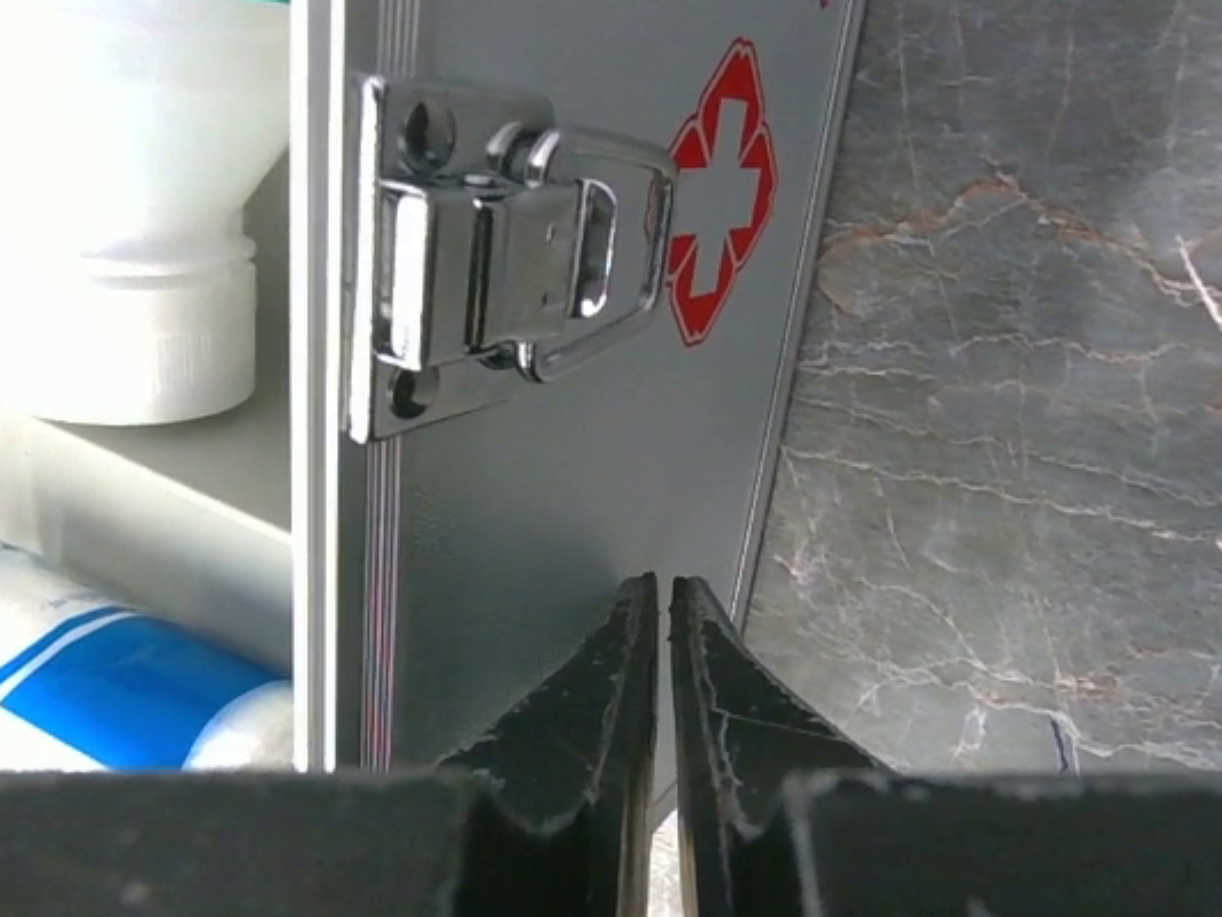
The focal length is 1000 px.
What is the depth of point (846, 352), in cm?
18.5
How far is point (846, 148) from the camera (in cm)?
17.5
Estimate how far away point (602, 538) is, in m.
0.137
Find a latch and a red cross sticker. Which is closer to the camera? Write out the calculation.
Latch: pixel (485, 217), depth ≈ 8.4 cm
Red cross sticker: pixel (729, 164), depth ≈ 13.8 cm
Comparison: 8.4 < 13.8
Answer: latch
